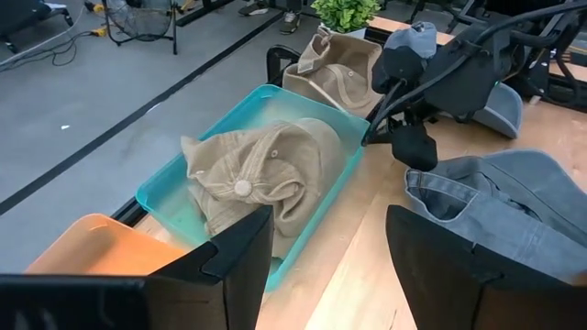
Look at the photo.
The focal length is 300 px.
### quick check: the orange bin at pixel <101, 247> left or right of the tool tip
left

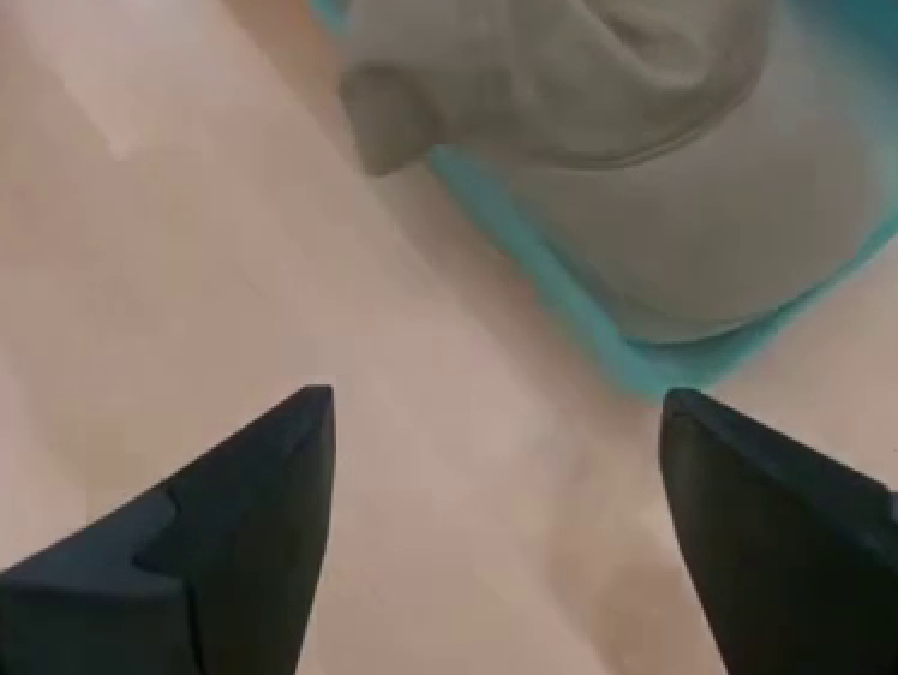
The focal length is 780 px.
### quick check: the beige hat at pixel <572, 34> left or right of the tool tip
right

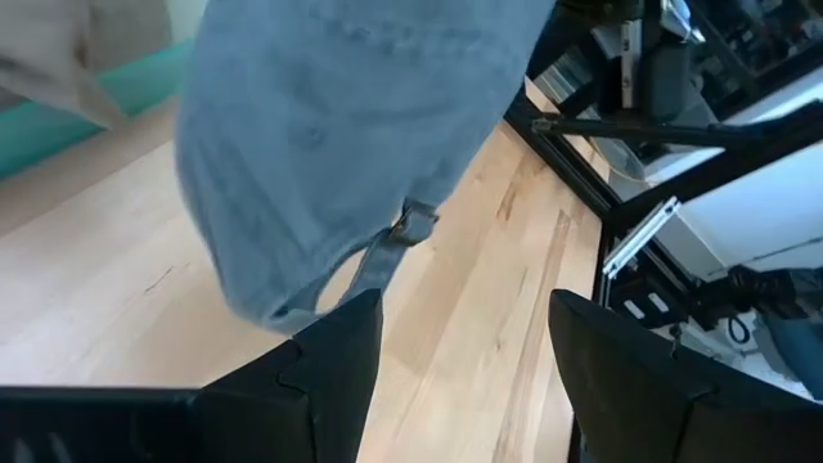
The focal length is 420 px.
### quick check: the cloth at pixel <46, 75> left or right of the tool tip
left

